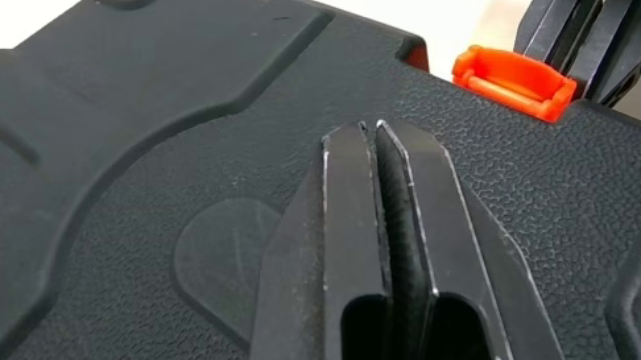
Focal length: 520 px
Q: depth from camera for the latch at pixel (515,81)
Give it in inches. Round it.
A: 5 inches
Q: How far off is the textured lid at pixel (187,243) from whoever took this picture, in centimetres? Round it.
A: 11 centimetres
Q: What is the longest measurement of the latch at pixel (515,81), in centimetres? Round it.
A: 3 centimetres
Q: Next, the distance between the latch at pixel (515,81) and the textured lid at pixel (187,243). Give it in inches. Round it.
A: 3 inches
